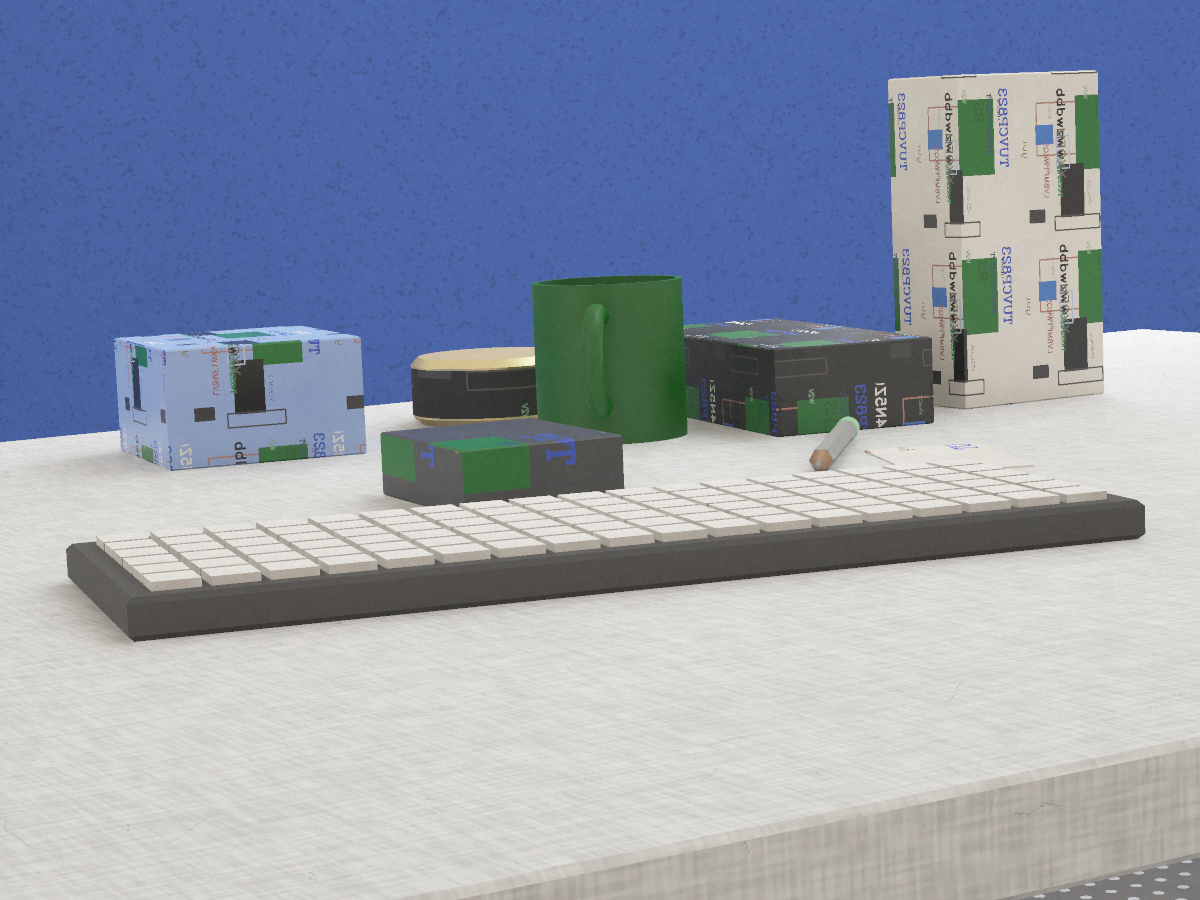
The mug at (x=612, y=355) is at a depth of 128.7 cm.
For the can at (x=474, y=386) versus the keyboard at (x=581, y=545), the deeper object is the can.
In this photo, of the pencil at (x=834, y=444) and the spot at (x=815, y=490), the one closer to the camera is the spot at (x=815, y=490).
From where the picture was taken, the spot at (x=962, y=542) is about 92.2 cm away.
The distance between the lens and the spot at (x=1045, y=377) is 140.4 cm.
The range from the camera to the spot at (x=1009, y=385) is 139.2 cm.
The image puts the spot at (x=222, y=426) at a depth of 126.9 cm.
